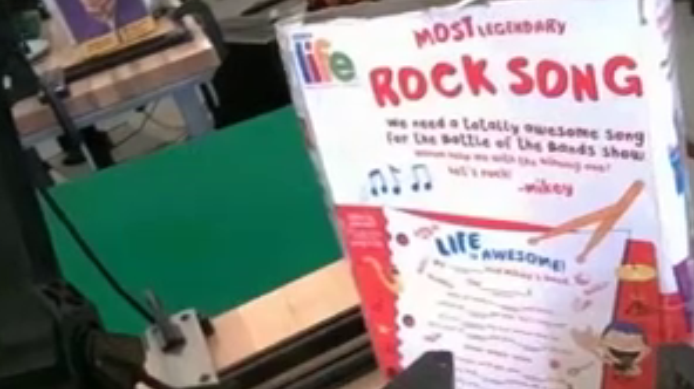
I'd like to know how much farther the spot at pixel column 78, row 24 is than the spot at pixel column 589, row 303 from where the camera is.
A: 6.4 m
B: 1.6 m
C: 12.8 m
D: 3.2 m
B
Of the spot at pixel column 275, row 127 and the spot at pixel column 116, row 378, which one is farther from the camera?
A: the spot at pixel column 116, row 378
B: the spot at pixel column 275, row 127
B
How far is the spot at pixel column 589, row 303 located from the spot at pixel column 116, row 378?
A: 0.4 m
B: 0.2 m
A
